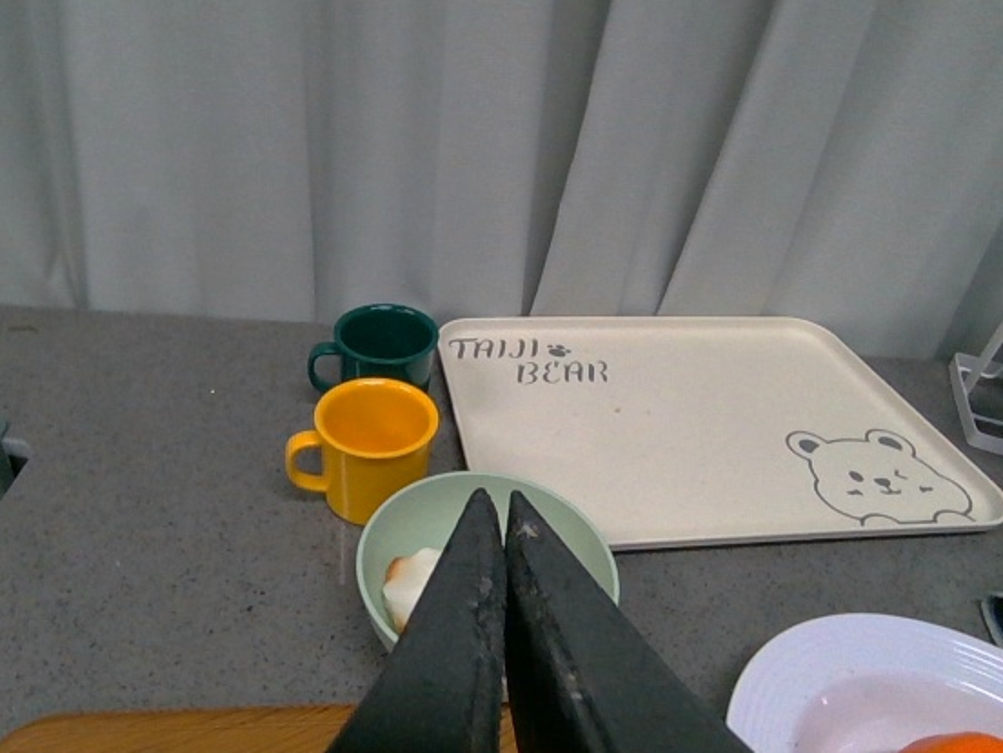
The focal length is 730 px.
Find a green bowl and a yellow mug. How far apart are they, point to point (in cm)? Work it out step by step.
Green bowl: at (418, 517), depth ≈ 41.8 cm
Yellow mug: at (375, 424), depth ≈ 47.9 cm
Difference across the image ≈ 5.8 cm
Depth difference = 47.9 − 41.8 = 6.1 cm
Distance = √(difference across the image² + depth difference²) = √(5.8² + 6.1²) = 8.4 cm
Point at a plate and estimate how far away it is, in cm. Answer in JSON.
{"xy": [689, 430], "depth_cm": 56.4}
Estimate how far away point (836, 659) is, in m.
0.373
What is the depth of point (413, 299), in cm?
65.3
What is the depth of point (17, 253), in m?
0.631
